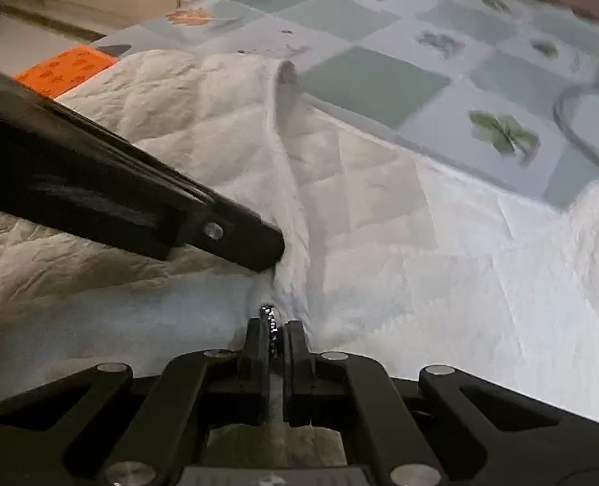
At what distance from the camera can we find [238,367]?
0.343ft

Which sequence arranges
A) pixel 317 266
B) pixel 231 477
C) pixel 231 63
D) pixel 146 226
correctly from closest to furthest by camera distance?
pixel 231 477 < pixel 146 226 < pixel 317 266 < pixel 231 63

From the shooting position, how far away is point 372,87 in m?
0.34

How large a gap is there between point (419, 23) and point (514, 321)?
1.215 ft

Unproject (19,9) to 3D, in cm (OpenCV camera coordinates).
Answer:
(-211.9, -176.7, 296.3)

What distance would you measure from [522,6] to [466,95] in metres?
0.32

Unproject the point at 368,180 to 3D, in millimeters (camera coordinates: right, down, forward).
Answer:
(36, -32, 248)

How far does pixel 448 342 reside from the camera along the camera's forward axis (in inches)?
6.58

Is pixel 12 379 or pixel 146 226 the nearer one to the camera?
pixel 146 226

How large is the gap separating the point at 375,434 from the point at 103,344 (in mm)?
118

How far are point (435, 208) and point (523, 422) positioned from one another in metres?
0.17

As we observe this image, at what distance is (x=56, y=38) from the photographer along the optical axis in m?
2.48

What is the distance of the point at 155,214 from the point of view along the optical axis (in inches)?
4.88

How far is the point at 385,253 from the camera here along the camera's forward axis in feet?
0.68

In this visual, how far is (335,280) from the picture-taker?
0.628 ft

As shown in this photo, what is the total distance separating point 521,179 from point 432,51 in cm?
18.0

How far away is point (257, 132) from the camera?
0.24 metres

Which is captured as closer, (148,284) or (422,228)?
(148,284)

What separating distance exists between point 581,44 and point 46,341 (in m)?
0.57

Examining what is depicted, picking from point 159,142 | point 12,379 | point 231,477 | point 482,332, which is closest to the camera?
point 231,477

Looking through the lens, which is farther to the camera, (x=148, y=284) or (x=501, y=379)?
(x=148, y=284)

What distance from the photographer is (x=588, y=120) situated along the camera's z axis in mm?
329

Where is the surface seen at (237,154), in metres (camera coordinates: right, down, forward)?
(-0.029, -0.042, 0.229)
